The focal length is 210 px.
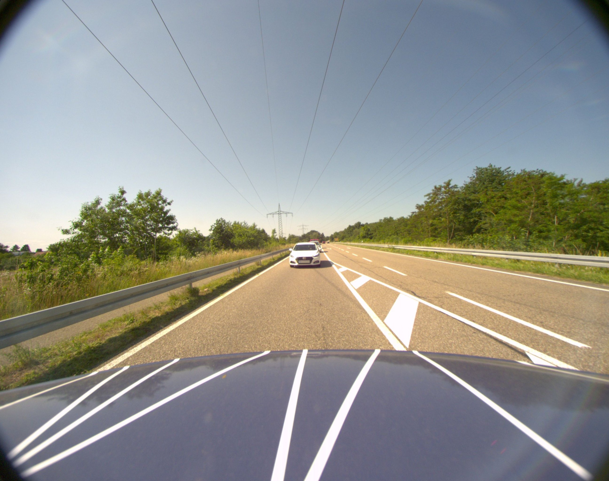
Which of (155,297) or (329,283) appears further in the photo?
(329,283)

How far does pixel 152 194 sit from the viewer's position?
20.2 metres

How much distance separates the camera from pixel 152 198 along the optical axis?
1916 centimetres

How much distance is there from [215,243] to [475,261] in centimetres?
2347

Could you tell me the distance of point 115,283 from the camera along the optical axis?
8.17 metres

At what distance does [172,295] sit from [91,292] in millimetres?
3477

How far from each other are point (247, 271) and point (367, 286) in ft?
25.1

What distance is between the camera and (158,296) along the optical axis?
4.74 m

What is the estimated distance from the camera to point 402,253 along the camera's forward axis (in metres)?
20.7

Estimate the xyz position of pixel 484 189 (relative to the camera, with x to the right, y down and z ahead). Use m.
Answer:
(22.31, -6.67, 26.67)

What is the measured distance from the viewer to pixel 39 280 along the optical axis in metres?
6.04

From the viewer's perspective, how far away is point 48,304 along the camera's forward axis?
5.91 m

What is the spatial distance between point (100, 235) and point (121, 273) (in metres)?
11.5

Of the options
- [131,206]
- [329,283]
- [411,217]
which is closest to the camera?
[329,283]

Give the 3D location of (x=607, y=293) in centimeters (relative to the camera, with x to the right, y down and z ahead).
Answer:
(805, 135, 571)

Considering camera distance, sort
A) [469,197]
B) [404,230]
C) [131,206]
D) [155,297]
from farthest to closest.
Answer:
1. [404,230]
2. [469,197]
3. [131,206]
4. [155,297]

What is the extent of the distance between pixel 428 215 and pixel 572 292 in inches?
1256

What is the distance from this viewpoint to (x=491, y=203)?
2378 cm

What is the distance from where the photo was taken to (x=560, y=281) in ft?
23.2

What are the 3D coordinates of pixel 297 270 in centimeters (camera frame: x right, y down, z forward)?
(-50, 159, 1236)

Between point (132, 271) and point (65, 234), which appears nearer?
point (132, 271)

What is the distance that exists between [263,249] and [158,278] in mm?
21094

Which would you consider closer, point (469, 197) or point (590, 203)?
point (590, 203)
